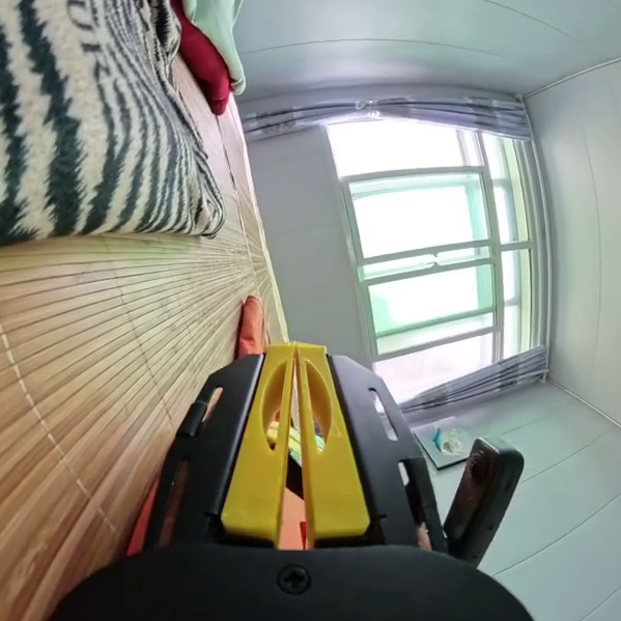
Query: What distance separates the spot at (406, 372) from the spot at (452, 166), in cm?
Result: Around 206.1 centimetres, point to point.
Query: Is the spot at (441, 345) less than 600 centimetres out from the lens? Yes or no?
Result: yes
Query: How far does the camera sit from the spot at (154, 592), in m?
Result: The camera is 0.032 metres from the spot at (154, 592).
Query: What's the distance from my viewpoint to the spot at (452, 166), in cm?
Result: About 249.1 centimetres.
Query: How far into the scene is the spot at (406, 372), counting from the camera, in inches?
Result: It's about 109.4 inches away.
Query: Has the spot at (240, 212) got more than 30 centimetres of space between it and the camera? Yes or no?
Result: yes
